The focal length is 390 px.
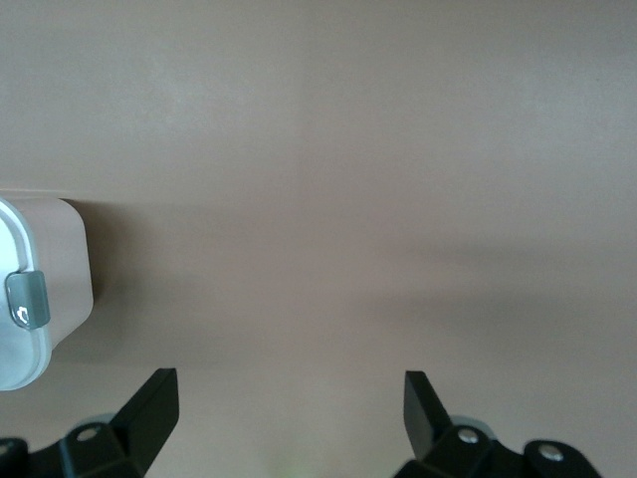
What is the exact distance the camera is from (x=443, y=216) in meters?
0.538

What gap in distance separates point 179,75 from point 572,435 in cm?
79.8

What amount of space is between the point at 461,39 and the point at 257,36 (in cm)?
26.2

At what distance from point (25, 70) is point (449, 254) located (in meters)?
0.632

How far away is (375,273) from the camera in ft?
1.835

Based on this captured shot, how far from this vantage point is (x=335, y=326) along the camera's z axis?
579 mm

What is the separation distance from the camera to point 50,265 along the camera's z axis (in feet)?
1.498

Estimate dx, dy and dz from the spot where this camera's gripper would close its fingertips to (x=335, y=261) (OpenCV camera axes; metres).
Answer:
(0.032, -0.030, 0.393)

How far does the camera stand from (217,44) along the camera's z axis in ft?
1.634

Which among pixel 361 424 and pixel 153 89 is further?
pixel 361 424

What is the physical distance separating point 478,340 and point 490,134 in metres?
0.298

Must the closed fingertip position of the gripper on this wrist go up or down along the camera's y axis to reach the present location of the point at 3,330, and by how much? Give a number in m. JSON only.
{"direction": "down", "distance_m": 0.040}

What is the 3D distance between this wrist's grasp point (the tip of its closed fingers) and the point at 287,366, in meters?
0.457

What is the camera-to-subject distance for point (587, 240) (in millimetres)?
539

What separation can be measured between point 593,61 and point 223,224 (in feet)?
1.752

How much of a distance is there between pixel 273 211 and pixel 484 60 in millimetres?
341

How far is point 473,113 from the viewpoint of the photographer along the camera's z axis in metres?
0.507

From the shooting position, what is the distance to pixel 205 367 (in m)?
0.602

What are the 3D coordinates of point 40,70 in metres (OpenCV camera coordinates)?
(-0.376, -0.228, 0.511)

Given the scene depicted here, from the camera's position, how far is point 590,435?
0.606 m

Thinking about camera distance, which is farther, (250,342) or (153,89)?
(250,342)

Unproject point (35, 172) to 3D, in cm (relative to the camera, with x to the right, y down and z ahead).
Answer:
(-40.6, -9.6, 54.2)

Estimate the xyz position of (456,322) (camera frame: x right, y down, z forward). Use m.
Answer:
(0.201, 0.121, 0.572)

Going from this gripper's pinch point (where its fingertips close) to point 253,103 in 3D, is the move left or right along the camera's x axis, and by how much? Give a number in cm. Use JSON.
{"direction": "left", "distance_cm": 8.0}
